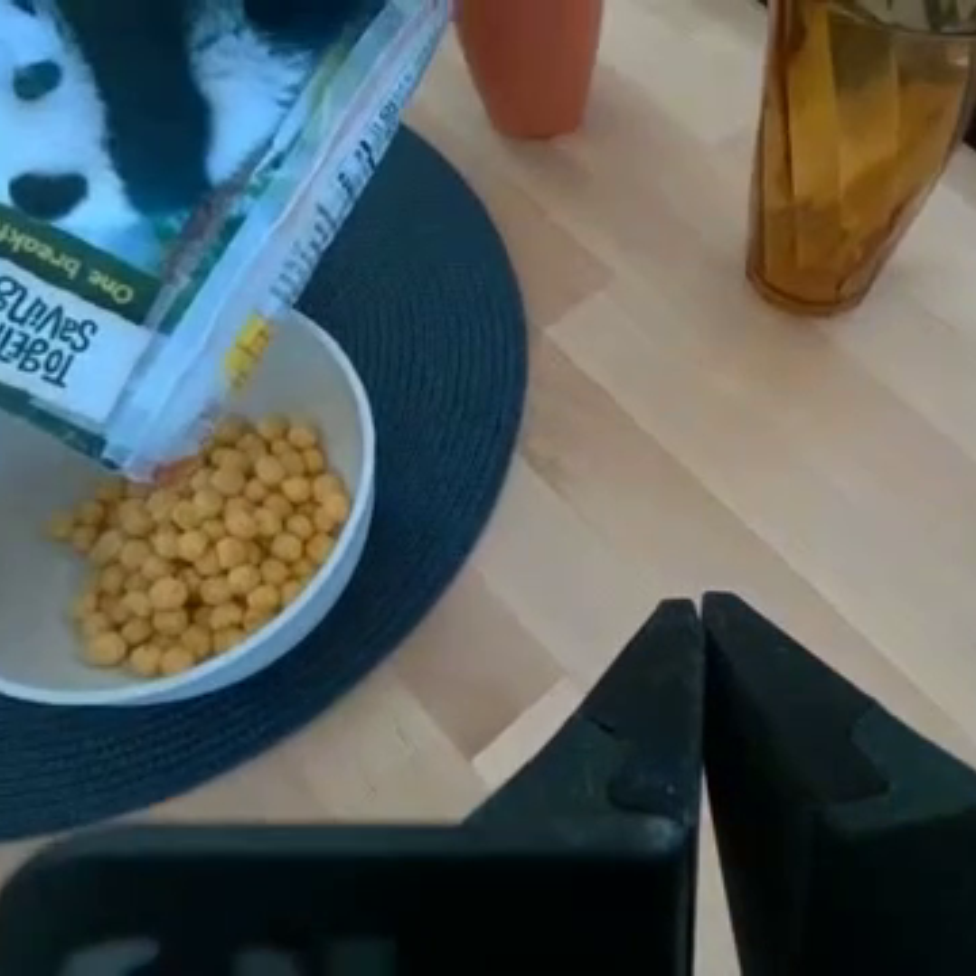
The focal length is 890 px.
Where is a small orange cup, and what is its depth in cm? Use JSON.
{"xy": [530, 55], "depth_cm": 39.8}
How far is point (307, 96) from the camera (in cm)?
26.4
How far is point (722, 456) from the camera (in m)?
0.373
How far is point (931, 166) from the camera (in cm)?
32.0
